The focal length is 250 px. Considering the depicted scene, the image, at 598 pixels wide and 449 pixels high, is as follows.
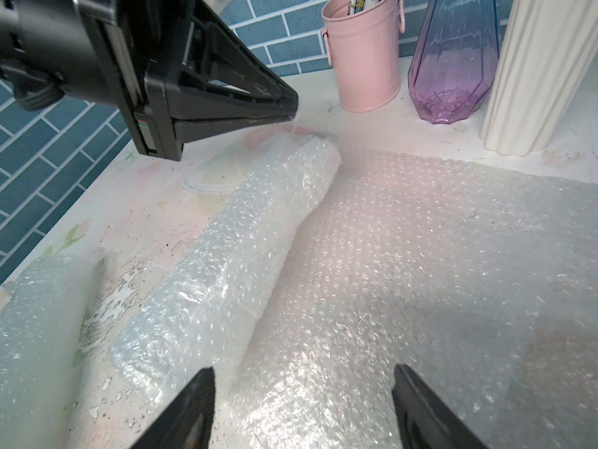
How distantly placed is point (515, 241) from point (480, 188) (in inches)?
2.36

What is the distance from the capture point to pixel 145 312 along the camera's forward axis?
0.184 metres

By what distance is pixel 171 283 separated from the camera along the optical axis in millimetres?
195

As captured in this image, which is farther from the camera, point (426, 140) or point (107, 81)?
point (426, 140)

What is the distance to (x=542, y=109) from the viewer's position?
0.735ft

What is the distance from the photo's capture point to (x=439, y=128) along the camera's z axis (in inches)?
12.51

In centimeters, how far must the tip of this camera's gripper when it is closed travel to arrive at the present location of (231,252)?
12.5

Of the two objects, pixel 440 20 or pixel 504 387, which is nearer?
pixel 504 387

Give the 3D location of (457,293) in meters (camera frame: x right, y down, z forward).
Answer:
(0.130, 0.053, 0.207)

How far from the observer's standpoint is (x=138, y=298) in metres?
0.330

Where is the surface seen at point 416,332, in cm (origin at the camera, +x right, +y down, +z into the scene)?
(9.5, 8.1, 20.1)

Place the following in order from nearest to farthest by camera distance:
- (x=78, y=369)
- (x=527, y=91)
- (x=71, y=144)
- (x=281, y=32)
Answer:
(x=527, y=91)
(x=78, y=369)
(x=281, y=32)
(x=71, y=144)

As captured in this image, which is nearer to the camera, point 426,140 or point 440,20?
point 440,20

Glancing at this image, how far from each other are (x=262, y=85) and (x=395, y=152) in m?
0.213

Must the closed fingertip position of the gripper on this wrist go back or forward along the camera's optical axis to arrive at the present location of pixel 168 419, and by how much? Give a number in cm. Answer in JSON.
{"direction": "back", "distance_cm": 2.6}

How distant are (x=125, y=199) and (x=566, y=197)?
2.080ft

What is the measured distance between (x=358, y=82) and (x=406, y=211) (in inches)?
7.67

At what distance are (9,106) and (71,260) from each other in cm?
40.4

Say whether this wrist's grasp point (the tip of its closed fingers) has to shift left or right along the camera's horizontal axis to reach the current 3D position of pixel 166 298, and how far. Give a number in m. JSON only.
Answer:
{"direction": "left", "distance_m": 0.099}

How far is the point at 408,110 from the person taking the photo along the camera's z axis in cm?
35.5

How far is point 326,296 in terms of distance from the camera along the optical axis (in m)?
0.241

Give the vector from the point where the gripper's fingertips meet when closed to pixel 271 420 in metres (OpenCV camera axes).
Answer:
(-0.022, 0.094, 0.105)

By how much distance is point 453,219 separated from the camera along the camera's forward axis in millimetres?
244

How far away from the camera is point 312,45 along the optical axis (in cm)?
51.1

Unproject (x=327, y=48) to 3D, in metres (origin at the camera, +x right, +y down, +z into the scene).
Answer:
(0.039, -0.220, 0.346)

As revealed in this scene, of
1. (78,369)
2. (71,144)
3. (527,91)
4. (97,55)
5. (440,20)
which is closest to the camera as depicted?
(97,55)

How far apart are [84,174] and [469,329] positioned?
807 mm
